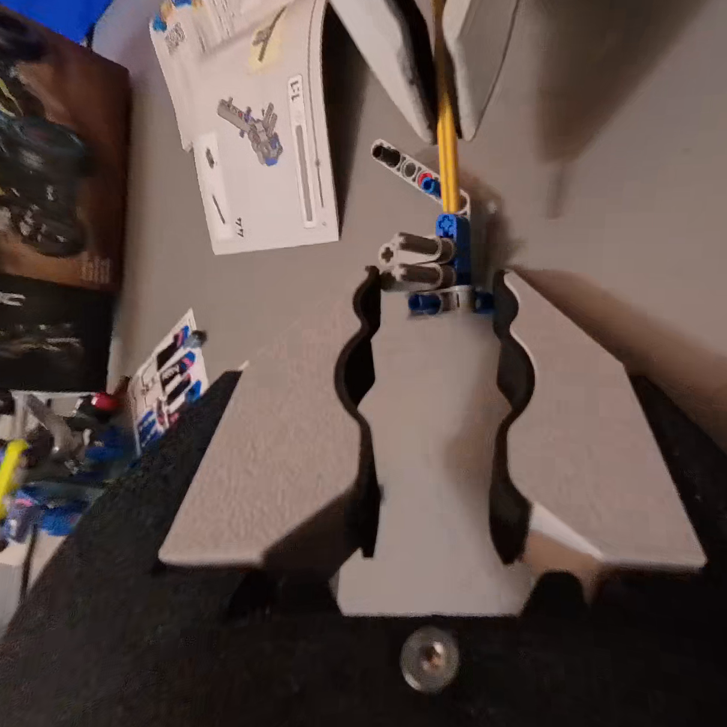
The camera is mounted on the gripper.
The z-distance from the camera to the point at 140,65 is 39.4 centimetres.
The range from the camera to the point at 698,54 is 11.0 centimetres.
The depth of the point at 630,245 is 12.0 centimetres.
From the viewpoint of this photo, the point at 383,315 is 18.4 centimetres away.
